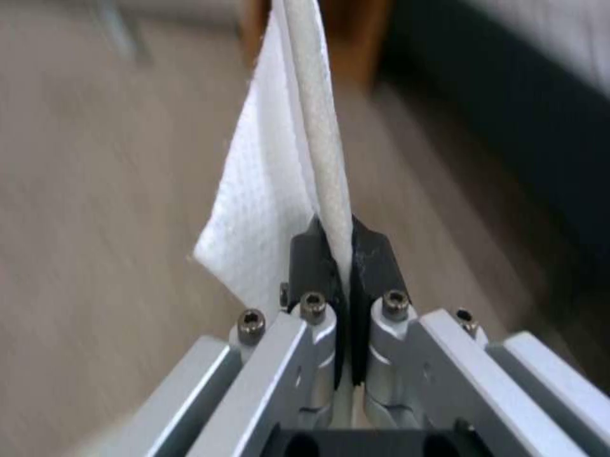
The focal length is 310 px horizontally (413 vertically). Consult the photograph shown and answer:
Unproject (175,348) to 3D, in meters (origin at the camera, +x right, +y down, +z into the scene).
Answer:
(-0.184, 0.128, 0.436)

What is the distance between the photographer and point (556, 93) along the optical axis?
0.526 meters

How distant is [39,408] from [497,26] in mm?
879

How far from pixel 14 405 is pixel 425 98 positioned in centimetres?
118.9

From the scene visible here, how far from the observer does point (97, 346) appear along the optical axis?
41.3 centimetres

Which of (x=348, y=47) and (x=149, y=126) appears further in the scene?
(x=348, y=47)

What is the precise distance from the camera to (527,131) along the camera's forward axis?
1.946 feet

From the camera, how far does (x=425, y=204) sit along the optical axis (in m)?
0.767

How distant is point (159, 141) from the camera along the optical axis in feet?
2.200

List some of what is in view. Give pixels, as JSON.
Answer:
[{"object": "white slipper", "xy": [314, 126]}]

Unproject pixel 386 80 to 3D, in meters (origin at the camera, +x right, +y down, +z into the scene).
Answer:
(0.292, -0.404, 1.120)

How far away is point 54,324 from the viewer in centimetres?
41.5

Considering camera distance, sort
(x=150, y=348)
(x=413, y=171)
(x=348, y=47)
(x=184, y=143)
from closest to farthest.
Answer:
(x=150, y=348) → (x=184, y=143) → (x=413, y=171) → (x=348, y=47)

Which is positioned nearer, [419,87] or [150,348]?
[150,348]

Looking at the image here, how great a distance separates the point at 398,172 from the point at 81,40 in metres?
0.885

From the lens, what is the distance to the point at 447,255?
67.8cm

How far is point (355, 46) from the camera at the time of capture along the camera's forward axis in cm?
102.8

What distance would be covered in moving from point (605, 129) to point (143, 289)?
0.729 metres
